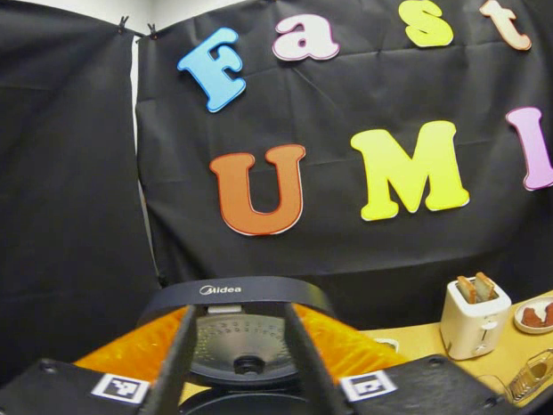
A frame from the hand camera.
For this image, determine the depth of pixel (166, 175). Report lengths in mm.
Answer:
925 millimetres
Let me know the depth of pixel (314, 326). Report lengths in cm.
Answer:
11.9 centimetres
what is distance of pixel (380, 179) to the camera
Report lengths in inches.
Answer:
28.6 inches
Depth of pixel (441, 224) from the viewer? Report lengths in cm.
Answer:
67.0 centimetres
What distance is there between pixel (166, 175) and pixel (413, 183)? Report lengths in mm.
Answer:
783 millimetres
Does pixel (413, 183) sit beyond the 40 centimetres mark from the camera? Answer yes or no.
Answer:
yes
